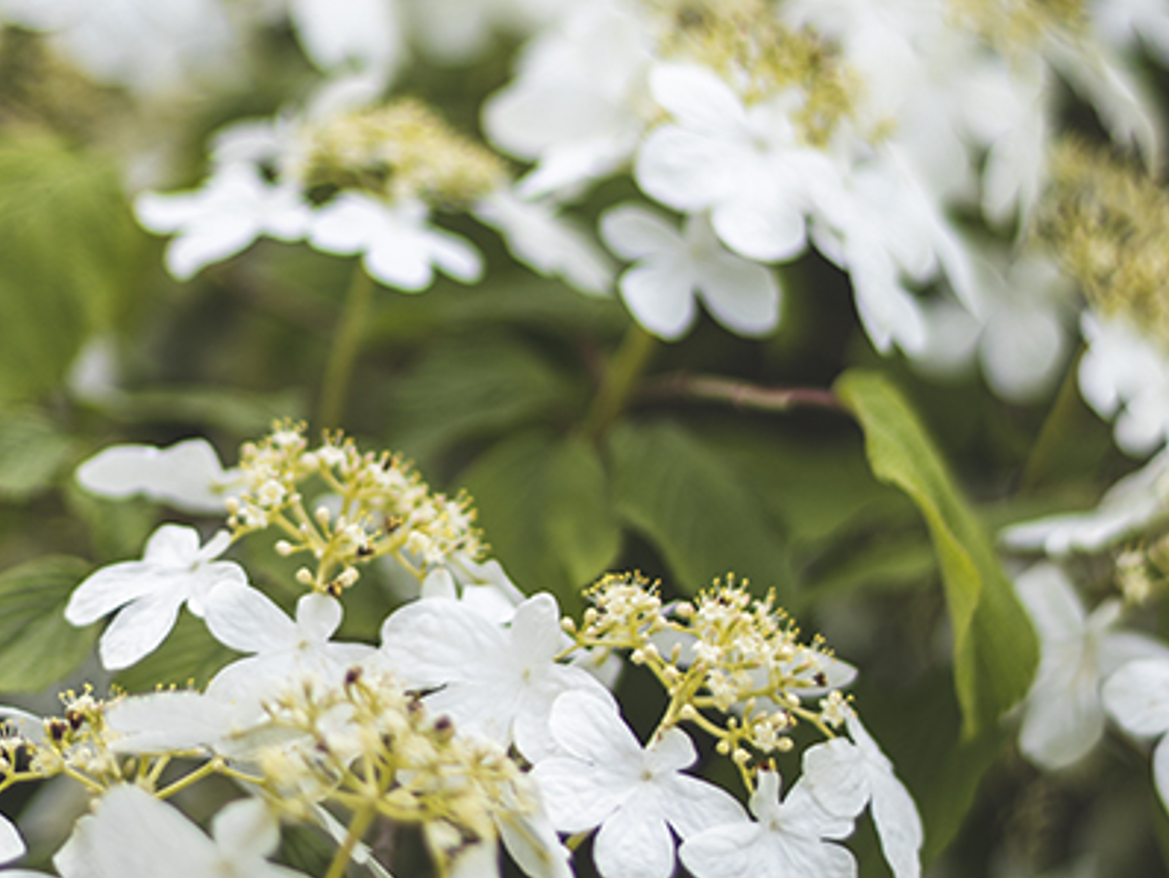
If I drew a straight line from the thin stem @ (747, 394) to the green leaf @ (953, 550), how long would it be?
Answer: 6.2 centimetres
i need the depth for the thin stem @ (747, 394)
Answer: 35.9 centimetres
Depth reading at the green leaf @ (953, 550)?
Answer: 30.6 centimetres
